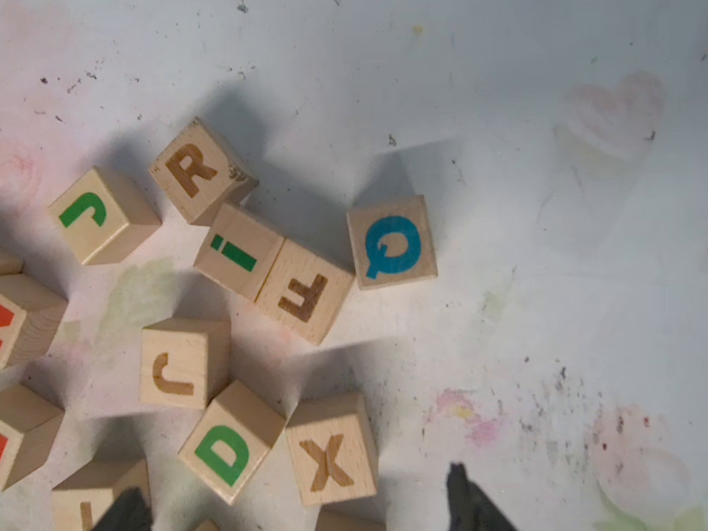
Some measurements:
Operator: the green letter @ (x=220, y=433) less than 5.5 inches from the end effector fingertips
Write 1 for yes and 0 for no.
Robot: 1
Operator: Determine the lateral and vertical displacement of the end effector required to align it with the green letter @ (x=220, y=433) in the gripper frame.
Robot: left: 1.0 inches / down: 2.6 inches
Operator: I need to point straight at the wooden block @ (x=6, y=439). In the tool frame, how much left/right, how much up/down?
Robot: left: 4.9 inches / down: 3.4 inches
